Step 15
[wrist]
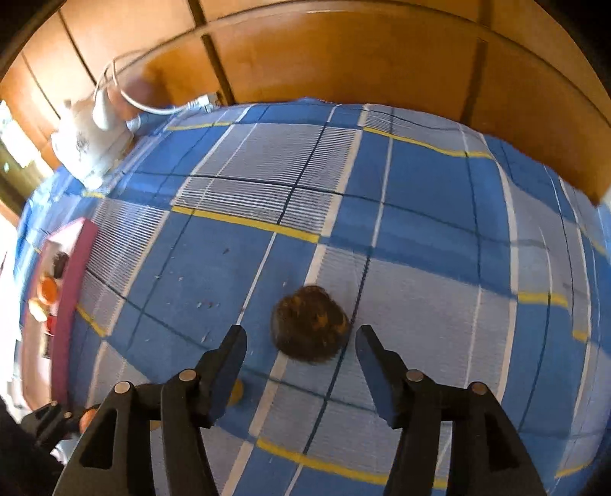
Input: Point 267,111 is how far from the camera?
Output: ~10.8 inches
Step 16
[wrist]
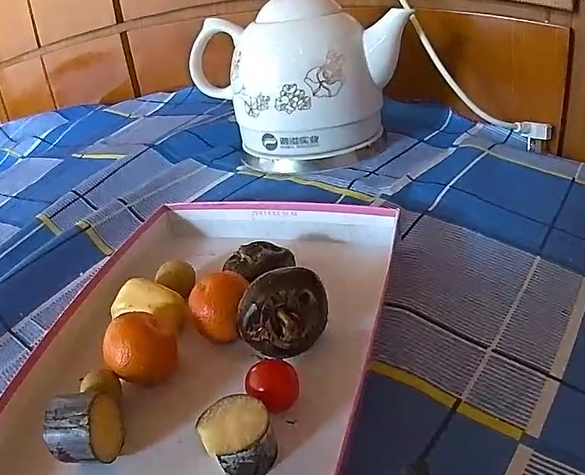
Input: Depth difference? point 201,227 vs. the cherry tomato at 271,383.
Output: ~6.3 inches
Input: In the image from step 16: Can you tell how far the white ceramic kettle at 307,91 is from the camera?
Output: ~16.4 inches
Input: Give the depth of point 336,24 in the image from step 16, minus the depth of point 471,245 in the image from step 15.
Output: 10.1 inches
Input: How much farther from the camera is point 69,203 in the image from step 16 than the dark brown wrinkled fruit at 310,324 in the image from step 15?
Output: 13.1 inches
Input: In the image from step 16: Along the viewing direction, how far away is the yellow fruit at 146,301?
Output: ~10.7 inches
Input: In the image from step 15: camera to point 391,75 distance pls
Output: ~8.6 inches
